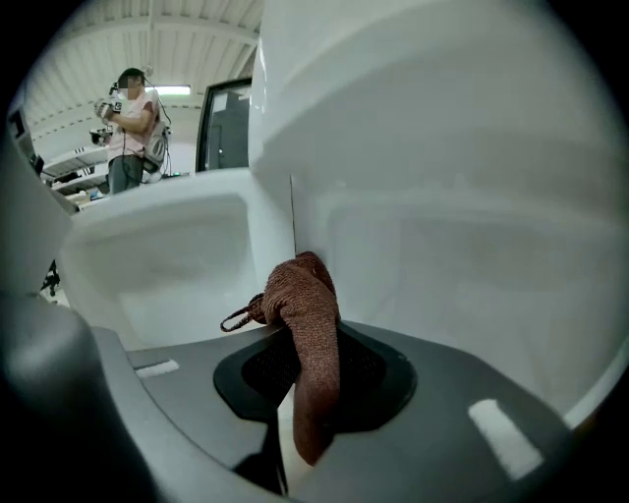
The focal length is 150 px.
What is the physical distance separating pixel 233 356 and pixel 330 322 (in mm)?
56

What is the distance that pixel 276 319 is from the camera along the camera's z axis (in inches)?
3.36

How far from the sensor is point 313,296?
87mm

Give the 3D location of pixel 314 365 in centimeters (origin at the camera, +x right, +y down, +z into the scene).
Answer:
(-0.1, 6.8, 7.1)

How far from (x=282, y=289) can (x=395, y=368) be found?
0.07m

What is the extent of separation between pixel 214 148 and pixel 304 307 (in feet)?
2.43

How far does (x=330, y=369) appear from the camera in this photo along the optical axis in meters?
0.07

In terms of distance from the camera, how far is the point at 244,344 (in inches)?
2.50

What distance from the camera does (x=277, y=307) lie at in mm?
84

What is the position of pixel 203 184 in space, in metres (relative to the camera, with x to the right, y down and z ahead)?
(-0.079, -0.044, 0.085)

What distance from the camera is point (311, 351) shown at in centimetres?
7.5

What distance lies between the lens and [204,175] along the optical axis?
0.08m

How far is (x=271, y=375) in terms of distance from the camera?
6.4 centimetres

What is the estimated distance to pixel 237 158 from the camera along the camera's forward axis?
1.705ft

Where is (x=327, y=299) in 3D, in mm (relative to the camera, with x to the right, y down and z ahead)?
(7, 33, 91)
